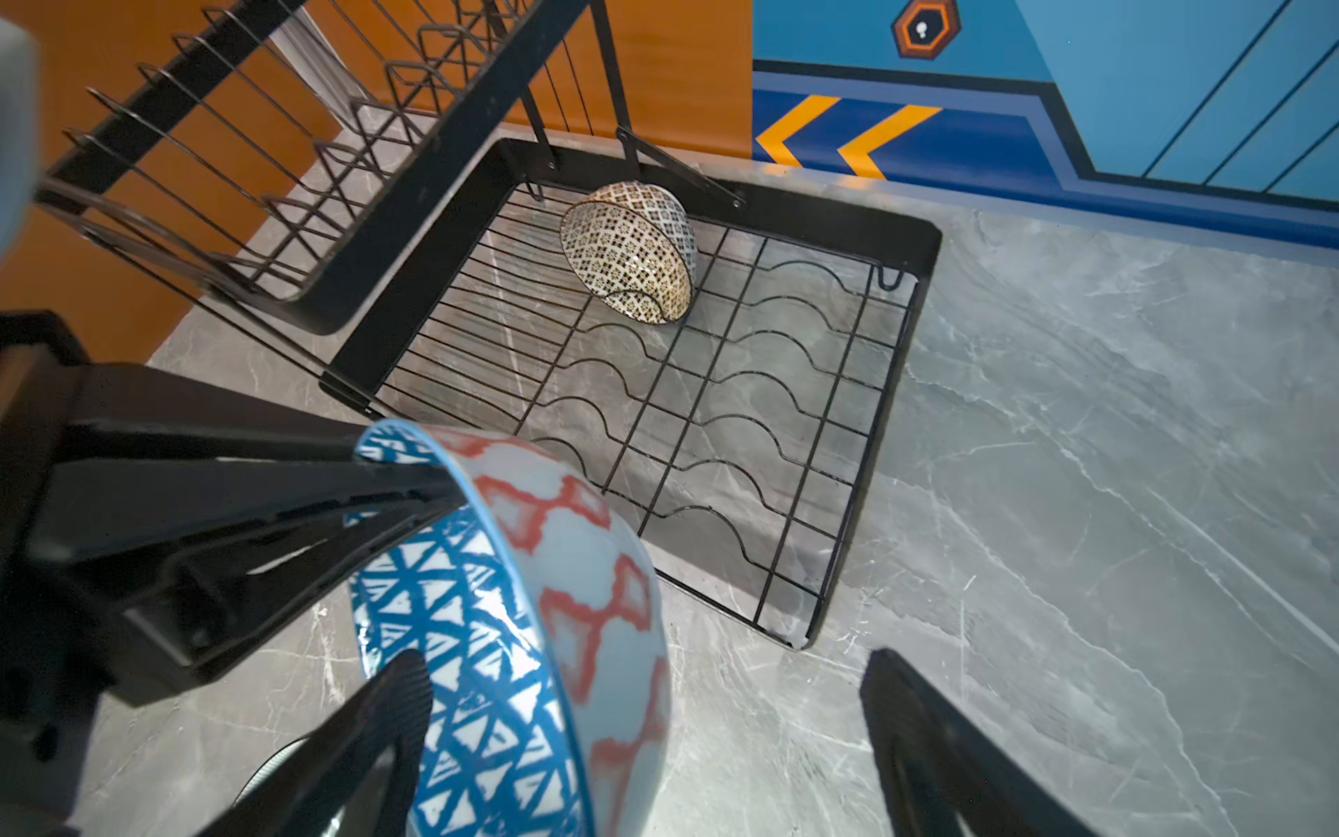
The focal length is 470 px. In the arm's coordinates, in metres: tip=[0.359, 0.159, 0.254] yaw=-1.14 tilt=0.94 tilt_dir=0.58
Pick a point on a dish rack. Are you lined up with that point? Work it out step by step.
Dish rack: pixel (830, 210)
Going straight down, the gripper lands at: (648, 673)
Offset right in the image: about 0.106 m
Offset up in the image: about 0.288 m
Image right, in the arm's axes = (cos(yaw), sin(yaw)) = (cos(-1.14), sin(-1.14)) = (0.418, -0.909)
Image up, in the arm's axes = (-sin(yaw), cos(yaw)) = (0.909, 0.418)
Move = offset right * image right + offset up * image up = 0.106 * (0.418, -0.909) + 0.288 * (0.909, 0.418) = (0.306, 0.024) m
Target = tip + move = (0.359, 0.159) + (0.306, 0.024) = (0.665, 0.183) m
Length of the move = sqrt(0.306^2 + 0.024^2) = 0.307 m
Lined up (within 0.02 m)? 0.307 >= 0.02, so no
